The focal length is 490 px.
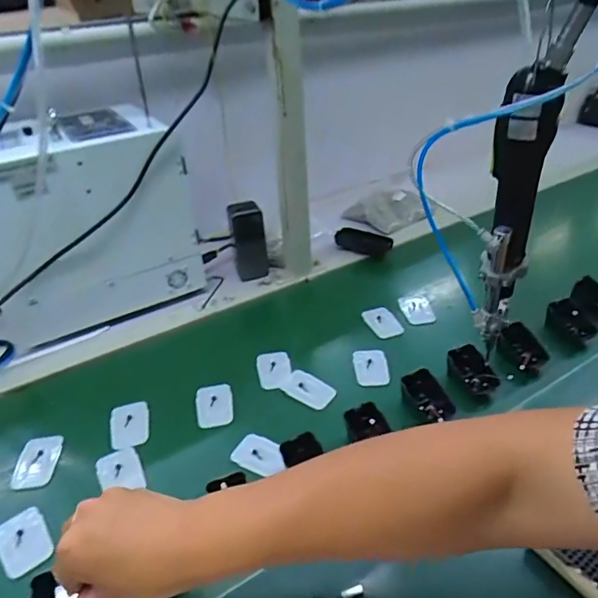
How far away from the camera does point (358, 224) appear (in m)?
1.042

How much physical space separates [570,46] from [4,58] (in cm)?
67.2

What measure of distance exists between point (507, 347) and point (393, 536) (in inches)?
15.97

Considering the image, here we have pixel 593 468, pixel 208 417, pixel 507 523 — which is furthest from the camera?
pixel 208 417

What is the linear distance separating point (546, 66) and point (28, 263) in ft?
2.117

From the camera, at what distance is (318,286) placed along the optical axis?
87.4 centimetres

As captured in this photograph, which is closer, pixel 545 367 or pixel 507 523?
pixel 507 523

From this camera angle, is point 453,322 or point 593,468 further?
point 453,322

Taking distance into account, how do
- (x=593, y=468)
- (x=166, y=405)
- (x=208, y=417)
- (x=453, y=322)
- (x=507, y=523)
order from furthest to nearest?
(x=453, y=322)
(x=166, y=405)
(x=208, y=417)
(x=507, y=523)
(x=593, y=468)

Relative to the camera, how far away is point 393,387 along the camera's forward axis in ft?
2.163

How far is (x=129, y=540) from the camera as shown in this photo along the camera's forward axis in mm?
348

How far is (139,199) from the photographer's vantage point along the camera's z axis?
2.400 ft

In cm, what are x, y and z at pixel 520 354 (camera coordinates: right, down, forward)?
(29.6, 7.5, 66.0)

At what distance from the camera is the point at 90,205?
0.678 m

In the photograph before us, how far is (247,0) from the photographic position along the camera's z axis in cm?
66.2

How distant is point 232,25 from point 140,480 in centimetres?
61.6

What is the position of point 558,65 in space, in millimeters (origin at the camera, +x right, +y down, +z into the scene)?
(201, -181, 381)

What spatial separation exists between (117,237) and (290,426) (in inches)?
15.01

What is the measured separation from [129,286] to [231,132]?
29.0 cm

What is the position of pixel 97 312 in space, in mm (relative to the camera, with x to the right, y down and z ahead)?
(-316, 21, 773)

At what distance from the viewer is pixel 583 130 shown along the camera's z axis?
139.3cm

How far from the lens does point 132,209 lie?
736 millimetres

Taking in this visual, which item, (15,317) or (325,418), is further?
(15,317)
